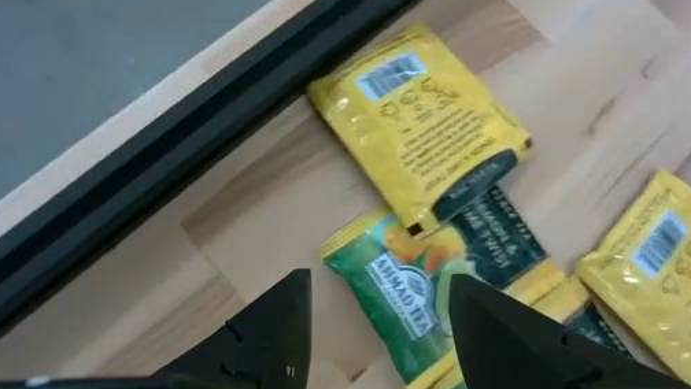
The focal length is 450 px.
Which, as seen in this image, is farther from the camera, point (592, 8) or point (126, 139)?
point (592, 8)

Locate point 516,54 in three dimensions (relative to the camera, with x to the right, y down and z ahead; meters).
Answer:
(0.075, -0.061, 0.196)

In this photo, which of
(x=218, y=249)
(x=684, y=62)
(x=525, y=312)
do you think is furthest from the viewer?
(x=684, y=62)

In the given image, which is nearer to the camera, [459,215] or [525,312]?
[525,312]

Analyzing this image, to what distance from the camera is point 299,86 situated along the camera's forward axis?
6.94 inches

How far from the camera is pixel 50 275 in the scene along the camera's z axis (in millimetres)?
148

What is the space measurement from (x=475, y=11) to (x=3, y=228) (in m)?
0.21

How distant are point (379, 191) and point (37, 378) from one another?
14.1 centimetres

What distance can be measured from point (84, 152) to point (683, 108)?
0.822 ft

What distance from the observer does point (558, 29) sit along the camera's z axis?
0.20 metres

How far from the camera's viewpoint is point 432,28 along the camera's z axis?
195 millimetres

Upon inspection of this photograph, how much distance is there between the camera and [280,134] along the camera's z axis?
17.8 cm

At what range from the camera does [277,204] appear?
6.73 inches

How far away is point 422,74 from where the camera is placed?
0.596 feet

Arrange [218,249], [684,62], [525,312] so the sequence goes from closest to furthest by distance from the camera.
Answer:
1. [525,312]
2. [218,249]
3. [684,62]

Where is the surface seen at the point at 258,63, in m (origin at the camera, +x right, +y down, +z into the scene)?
(-0.032, -0.048, 0.164)

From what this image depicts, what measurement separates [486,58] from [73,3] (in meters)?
0.18

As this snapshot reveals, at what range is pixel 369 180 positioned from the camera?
0.17 m

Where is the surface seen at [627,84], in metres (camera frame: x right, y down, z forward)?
(0.125, -0.049, 0.197)

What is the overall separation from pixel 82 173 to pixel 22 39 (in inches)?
2.71

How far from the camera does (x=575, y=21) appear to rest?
0.20 meters

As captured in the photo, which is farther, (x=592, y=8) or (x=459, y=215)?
(x=592, y=8)

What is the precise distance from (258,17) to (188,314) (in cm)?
12.0
